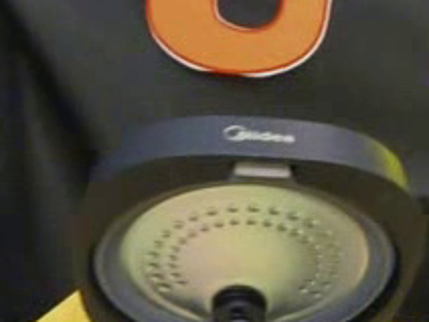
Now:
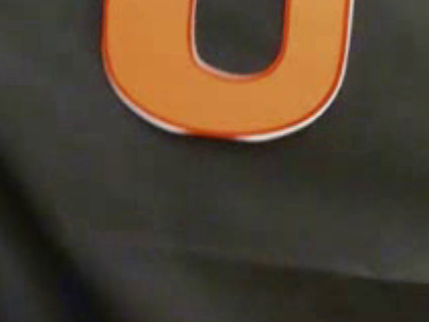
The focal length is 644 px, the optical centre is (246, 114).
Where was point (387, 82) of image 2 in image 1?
[358, 35]
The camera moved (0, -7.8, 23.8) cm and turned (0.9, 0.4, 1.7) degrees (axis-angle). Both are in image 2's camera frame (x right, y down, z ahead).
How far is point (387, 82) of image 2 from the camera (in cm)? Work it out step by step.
Same point in image 1: (358, 35)
Lens distortion: too large to triangulate
Depth ≈ 66.5 cm
